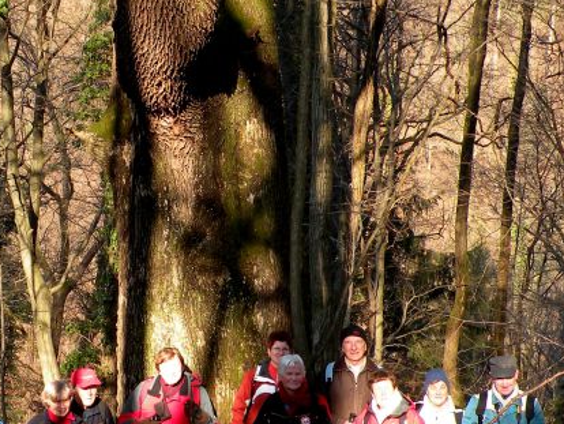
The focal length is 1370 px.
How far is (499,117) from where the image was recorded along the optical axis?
2328 centimetres

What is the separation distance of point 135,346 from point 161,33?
2.24 m

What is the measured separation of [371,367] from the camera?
391 inches

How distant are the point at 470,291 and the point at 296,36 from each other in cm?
587

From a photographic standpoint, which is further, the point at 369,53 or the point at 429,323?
the point at 429,323

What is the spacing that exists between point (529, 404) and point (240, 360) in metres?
2.10

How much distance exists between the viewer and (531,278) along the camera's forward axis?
29.3 metres

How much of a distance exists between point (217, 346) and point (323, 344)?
4499 mm

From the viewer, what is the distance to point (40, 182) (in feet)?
79.4

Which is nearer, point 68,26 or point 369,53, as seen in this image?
point 369,53

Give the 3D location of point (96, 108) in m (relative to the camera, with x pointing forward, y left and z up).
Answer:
(24.53, 3.33, 1.85)

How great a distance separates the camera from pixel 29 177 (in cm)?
2384

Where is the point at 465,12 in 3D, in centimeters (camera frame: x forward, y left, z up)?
(2261, -297, 322)

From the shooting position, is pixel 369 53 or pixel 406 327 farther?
pixel 406 327

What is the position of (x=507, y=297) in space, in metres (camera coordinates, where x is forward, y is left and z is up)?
(23.82, -3.87, -1.48)

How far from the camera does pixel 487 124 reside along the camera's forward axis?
75.5ft

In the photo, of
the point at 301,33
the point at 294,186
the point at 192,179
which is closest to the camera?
the point at 192,179

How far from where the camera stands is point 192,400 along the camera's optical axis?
929cm

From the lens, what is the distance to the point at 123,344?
1011cm

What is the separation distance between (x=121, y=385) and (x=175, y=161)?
186cm

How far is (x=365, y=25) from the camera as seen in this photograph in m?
20.8

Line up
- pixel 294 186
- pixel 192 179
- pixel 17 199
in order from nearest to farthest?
pixel 192 179 < pixel 294 186 < pixel 17 199

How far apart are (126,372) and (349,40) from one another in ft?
44.2
